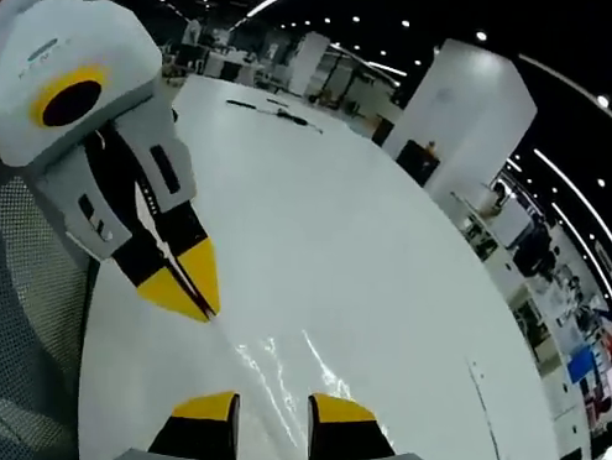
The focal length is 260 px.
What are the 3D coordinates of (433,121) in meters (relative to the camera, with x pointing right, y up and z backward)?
(1.195, 1.032, -2.072)

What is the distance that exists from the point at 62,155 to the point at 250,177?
426 mm

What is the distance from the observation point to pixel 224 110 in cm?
79.8

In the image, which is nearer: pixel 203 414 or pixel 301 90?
pixel 203 414

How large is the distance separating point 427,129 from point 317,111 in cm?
118.6

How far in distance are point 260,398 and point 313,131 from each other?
40.32 inches

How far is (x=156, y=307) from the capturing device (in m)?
0.217

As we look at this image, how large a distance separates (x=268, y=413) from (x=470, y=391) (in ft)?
1.247

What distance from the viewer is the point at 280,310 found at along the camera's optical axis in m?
0.287

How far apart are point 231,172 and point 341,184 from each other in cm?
31.5

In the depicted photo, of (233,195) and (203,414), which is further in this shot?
(233,195)

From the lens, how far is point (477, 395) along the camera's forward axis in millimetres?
331

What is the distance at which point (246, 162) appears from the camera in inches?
21.21

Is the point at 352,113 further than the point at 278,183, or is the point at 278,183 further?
the point at 352,113

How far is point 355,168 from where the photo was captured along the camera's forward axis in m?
0.879

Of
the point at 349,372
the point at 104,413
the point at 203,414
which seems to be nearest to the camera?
the point at 203,414

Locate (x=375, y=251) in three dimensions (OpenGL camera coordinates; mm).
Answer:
(137, -40, -500)

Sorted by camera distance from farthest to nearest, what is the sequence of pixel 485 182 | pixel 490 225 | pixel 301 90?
pixel 301 90 > pixel 485 182 > pixel 490 225

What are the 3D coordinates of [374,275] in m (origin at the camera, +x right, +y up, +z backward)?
(0.118, -0.075, -0.434)

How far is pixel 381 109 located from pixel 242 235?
4639mm

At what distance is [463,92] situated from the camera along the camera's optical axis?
1.850 meters

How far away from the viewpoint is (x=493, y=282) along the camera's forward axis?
846mm

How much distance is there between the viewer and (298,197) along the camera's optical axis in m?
0.519
